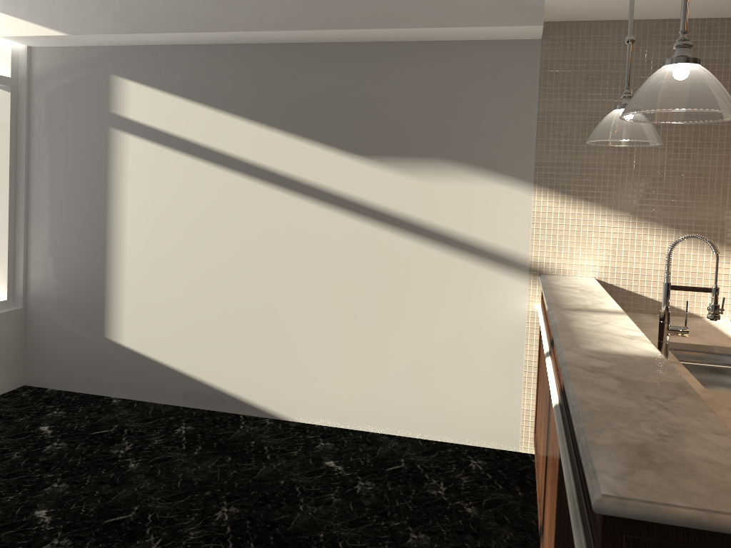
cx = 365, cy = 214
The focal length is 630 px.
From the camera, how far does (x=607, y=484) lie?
1.05m

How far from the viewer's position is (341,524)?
2.93 metres

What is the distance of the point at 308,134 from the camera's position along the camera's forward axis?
409cm

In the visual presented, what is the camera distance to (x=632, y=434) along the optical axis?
4.17ft

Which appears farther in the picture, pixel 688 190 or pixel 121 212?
pixel 121 212

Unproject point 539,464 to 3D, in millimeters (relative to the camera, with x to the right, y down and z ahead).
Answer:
(882, 1268, 3200)

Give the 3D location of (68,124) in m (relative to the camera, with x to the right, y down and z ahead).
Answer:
(-2.13, -0.64, 4.52)

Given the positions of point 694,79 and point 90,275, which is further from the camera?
point 90,275

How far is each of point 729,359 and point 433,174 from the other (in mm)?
1848

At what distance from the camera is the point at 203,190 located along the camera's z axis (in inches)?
169

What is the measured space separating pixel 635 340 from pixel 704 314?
177 cm

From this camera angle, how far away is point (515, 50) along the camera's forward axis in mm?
3764

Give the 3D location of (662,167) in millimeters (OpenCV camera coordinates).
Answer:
(1690, -269, 3592)

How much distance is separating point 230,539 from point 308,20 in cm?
278

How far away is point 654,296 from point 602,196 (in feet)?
2.10

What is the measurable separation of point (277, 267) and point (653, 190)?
2354 millimetres

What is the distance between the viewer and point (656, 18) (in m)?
3.56

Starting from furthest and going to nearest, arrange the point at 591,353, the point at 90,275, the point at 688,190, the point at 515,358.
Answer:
the point at 90,275
the point at 515,358
the point at 688,190
the point at 591,353

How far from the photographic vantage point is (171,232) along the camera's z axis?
4348 millimetres

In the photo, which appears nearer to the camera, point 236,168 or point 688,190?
point 688,190

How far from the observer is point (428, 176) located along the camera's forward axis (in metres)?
3.91

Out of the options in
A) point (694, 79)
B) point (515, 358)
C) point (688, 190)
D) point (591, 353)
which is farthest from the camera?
point (515, 358)

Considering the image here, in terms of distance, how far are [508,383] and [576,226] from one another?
1.04 m
